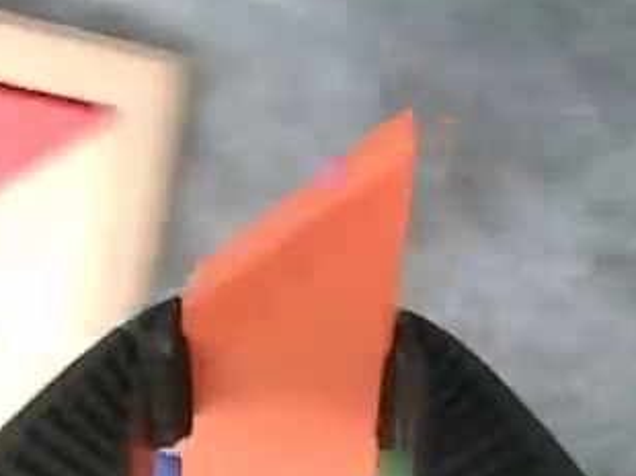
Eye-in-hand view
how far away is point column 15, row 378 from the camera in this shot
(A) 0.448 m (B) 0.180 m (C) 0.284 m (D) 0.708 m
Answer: B
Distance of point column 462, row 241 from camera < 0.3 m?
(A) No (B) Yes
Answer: B
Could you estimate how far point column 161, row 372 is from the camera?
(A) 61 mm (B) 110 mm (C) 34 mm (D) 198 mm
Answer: B
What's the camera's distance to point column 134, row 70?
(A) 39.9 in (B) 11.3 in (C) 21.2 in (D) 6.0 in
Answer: D
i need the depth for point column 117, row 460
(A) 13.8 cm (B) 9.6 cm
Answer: B
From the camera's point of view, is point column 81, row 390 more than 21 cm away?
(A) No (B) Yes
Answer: A
